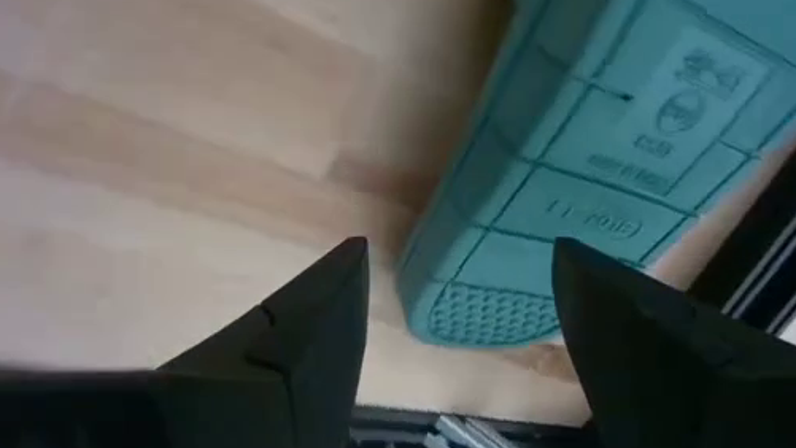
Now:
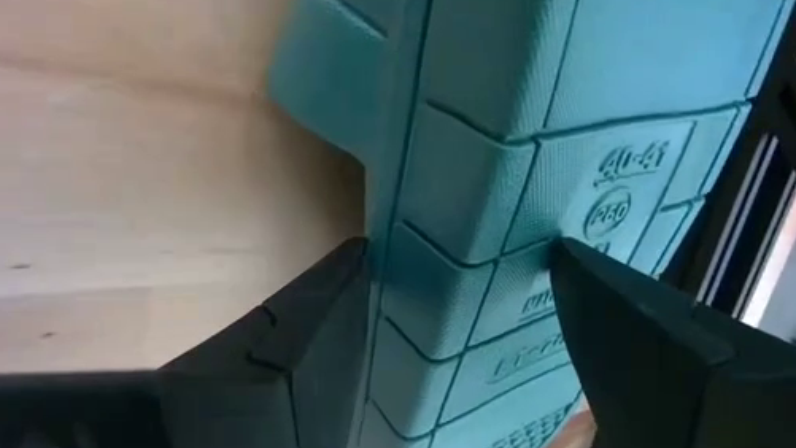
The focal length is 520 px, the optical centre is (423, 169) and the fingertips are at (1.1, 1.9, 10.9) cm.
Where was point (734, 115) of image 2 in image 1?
out of view
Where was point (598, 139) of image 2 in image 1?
[690, 25]
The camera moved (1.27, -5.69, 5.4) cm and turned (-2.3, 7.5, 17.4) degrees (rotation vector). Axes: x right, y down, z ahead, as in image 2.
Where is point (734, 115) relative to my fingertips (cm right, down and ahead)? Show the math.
Match in image 1: out of view, so can't triangulate
Depth by eye ≈ 12.5 cm
Right of the camera = (x - centre x) × depth / focal length = (734 - 423) × 12.5 / 520 = 7.5 cm
Down from the camera = (y - centre y) × depth / focal length = (115 - 169) × 12.5 / 520 = -1.3 cm
Offset = (right, down, depth) - fingertips = (7.5, -1.3, 12.5) - (1.1, 1.9, 10.9) = (6.4, -3.2, 1.6) cm
Between the fingers? no
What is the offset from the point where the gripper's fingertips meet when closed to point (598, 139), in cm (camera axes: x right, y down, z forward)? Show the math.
Match in image 1: (690, 25)
Lens distortion: small
With the camera's turn undone = (690, 25) rotated by (2.3, -7.5, -17.4) degrees = (558, -51)
Parallax in y = -51 - 139 = -190 px
Pixels from centre = -51 - 169 = -220 px
Depth = (focal length × move down - pixels from centre × move ahead) / parallax = (520 × (-5.69) - (-220) × 5.4) / (-190) = (-2958.8 - (-1188)) / (-190) = -1770.8 / (-190) = 9.3 cm
Right of the camera = (x - centre x) × depth / focal length = (598 - 423) × 9.3 / 520 = 3.1 cm
Down from the camera = (y - centre y) × depth / focal length = (139 - 169) × 9.3 / 520 = -0.5 cm
Offset = (right, down, depth) - fingertips = (3.1, -0.5, 9.3) - (1.1, 1.9, 10.9) = (2.0, -2.4, -1.6) cm
Between the fingers? no
